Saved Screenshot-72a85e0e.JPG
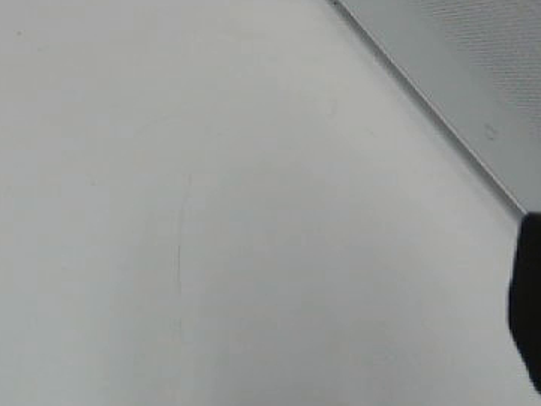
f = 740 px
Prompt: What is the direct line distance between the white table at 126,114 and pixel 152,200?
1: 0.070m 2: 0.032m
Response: 1: 0.070m

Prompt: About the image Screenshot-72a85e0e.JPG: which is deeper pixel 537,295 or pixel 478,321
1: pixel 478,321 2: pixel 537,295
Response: 1: pixel 478,321

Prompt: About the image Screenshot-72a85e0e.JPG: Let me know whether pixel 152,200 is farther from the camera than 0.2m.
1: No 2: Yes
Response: 2: Yes

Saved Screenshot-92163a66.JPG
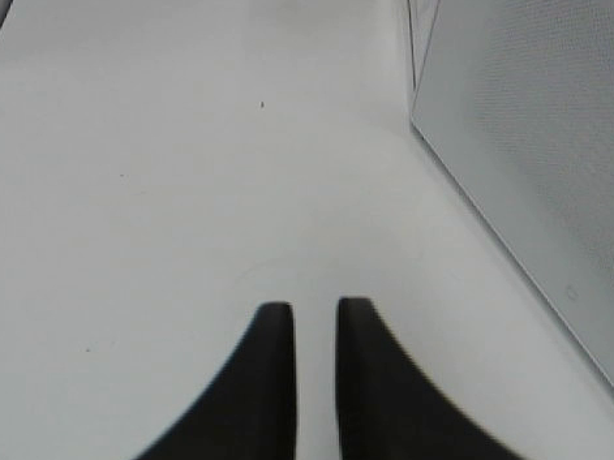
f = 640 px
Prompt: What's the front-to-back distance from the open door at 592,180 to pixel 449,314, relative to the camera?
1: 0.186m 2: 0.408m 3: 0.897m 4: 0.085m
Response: 4: 0.085m

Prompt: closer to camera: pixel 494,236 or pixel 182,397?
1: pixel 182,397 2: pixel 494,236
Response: 1: pixel 182,397

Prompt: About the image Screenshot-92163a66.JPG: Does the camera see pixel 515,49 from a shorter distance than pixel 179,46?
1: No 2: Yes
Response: 2: Yes

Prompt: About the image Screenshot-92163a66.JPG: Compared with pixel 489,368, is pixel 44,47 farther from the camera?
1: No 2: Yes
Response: 2: Yes

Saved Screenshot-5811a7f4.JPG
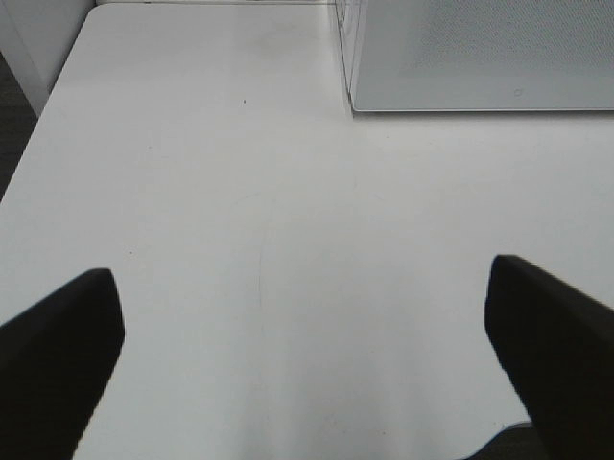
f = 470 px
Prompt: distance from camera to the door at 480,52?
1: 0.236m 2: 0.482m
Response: 2: 0.482m

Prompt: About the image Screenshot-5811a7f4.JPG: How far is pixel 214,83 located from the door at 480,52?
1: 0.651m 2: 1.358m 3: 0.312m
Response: 3: 0.312m

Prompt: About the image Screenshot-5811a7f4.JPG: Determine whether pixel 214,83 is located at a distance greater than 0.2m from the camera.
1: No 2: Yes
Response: 2: Yes

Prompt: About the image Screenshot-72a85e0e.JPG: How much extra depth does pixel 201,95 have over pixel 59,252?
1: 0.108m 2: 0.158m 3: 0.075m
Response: 3: 0.075m

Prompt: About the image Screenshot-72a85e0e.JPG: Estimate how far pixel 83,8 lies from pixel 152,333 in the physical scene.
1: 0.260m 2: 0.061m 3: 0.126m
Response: 1: 0.260m

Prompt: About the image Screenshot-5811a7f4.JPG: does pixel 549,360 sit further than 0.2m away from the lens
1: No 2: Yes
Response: 1: No

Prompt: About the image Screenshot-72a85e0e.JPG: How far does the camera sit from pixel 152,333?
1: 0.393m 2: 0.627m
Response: 1: 0.393m

